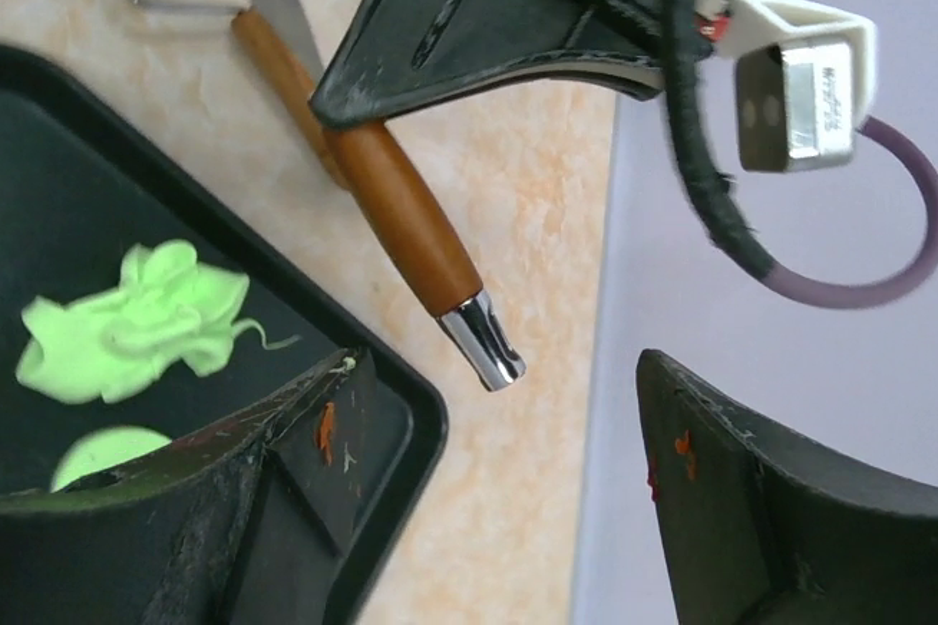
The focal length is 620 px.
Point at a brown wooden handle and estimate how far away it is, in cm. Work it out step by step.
Pixel: (387, 187)
Edges: (353, 129), (458, 304)
Span in pixels = √((458 - 353)² + (304 - 129)²) = 204 px
True span ≈ 6.9 cm
Distance = focal length × true span / span in pixels = 620 × 6.9 / 204 = 21.0 cm
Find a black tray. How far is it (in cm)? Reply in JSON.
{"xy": [45, 187], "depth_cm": 28.5}
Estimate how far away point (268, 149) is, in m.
0.37
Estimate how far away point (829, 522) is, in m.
0.06
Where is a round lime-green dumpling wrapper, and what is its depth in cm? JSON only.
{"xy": [108, 446], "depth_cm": 30.1}
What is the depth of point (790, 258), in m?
0.53
